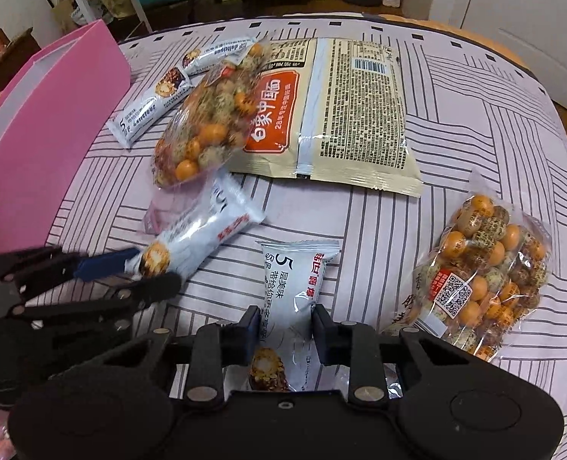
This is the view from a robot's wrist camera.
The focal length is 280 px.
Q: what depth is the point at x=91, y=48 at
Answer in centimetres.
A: Around 21.1 cm.
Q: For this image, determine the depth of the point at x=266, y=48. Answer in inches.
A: Around 8.3 in.
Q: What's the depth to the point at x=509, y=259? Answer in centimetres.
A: Around 13.9 cm.
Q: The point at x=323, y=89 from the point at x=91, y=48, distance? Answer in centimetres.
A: Around 26.0 cm.
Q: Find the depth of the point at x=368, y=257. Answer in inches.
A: Around 7.1 in.
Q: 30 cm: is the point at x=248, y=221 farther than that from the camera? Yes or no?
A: No.
